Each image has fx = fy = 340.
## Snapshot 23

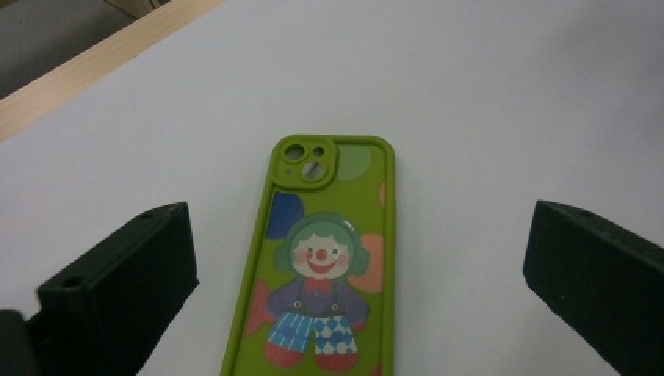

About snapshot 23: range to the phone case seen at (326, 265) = 17.5 centimetres
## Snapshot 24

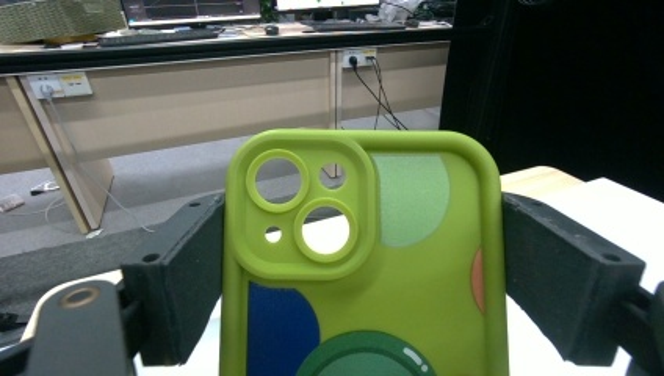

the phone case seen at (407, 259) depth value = 8.8 centimetres
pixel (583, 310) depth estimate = 6.4 centimetres
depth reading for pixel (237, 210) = 8.8 centimetres
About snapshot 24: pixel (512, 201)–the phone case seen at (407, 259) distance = 3.0 centimetres
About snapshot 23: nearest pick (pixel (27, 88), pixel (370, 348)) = pixel (370, 348)
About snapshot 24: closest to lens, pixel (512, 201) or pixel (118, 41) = pixel (512, 201)
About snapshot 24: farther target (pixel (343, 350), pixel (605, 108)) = pixel (605, 108)
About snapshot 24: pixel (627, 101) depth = 94.4 centimetres
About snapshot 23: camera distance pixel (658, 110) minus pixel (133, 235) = 15.6 centimetres
